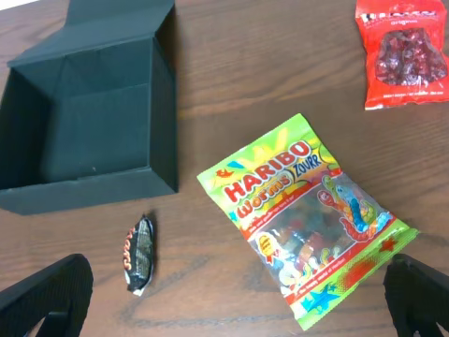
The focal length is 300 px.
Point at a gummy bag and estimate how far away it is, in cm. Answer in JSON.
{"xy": [321, 233], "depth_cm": 29.3}
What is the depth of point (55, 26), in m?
0.536
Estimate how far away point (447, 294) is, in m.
0.070
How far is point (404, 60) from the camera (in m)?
0.361
